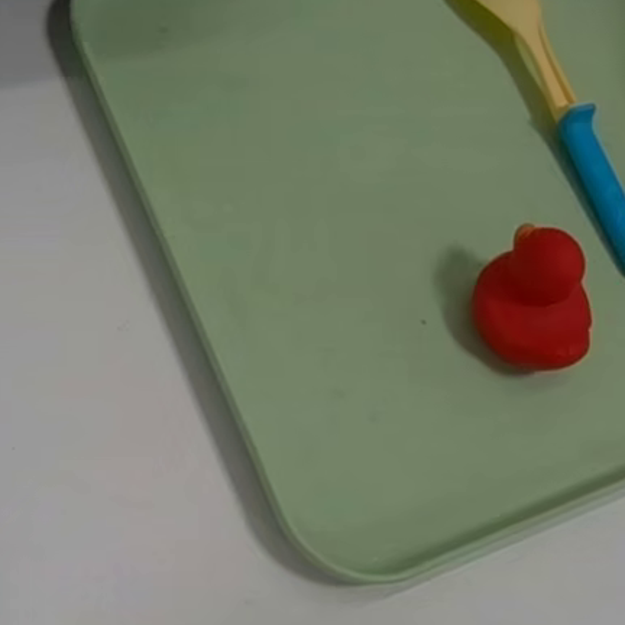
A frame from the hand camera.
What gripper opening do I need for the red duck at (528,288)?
around 0.042 meters
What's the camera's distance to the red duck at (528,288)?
around 0.337 meters
